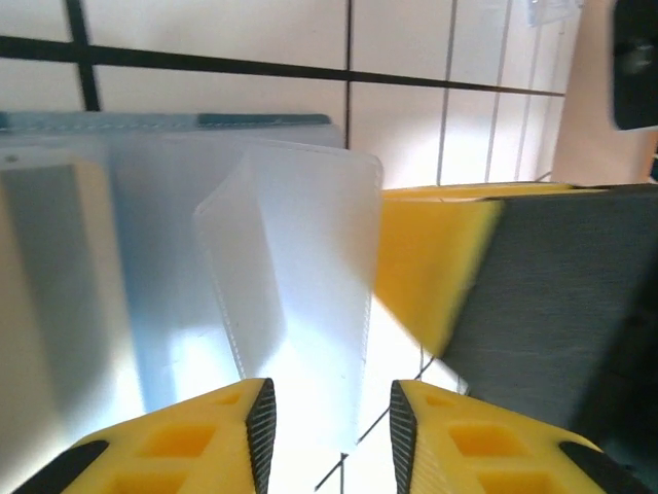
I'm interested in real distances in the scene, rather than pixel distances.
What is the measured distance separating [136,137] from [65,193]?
21 mm

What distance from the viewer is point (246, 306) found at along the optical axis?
124mm

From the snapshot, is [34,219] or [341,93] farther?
[341,93]

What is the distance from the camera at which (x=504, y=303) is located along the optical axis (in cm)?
8.3

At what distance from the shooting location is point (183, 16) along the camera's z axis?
10.3 cm

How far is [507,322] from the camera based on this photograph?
84 millimetres

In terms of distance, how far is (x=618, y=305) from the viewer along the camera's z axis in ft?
0.270

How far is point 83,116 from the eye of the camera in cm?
9.0

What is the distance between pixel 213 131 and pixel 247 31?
0.032 meters

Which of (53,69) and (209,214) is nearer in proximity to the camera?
(53,69)

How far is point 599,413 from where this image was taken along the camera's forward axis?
0.286ft

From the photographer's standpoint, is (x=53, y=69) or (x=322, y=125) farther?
(x=322, y=125)

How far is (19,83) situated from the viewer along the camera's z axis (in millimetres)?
80

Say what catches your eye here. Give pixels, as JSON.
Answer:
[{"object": "clear sleeve", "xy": [298, 257]}]

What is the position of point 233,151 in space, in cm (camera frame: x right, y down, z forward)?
(-2.7, -2.8, 11.6)

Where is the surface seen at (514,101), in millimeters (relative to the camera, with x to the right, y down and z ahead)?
(163, -128, 351)

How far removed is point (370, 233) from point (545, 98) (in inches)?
17.31
